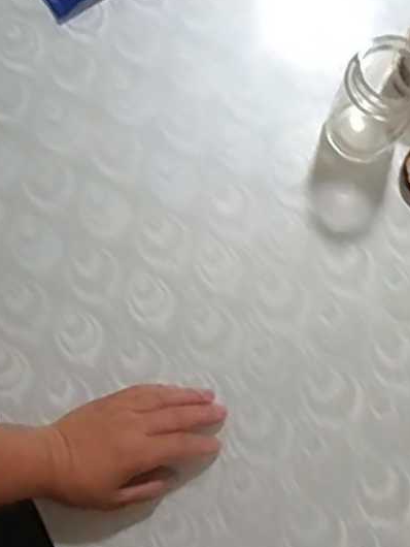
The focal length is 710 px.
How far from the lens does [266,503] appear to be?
59.5 cm

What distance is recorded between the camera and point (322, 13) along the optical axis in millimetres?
717

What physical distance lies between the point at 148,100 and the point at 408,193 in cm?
25.9

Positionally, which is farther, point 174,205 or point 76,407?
point 174,205

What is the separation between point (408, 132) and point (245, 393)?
0.946ft

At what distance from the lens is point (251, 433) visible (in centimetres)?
60.5

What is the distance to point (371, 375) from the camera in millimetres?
618

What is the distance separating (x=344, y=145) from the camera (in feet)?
2.21

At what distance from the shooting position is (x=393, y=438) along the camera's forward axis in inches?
23.90

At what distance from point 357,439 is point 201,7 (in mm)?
440

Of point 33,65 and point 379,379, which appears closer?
point 379,379

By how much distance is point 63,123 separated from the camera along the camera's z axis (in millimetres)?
667

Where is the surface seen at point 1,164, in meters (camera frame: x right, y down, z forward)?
(-0.187, -0.100, 0.658)

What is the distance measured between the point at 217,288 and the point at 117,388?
4.92 inches

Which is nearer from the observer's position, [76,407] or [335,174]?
[76,407]

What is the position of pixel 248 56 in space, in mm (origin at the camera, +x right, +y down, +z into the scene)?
(43, -212, 699)

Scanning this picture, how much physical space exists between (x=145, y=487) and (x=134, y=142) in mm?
310

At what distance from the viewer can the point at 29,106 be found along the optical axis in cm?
66.8

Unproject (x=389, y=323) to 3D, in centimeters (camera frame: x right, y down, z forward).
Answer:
(16.4, 4.4, 62.6)

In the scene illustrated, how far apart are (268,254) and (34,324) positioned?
21.4 cm

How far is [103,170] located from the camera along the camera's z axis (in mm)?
659
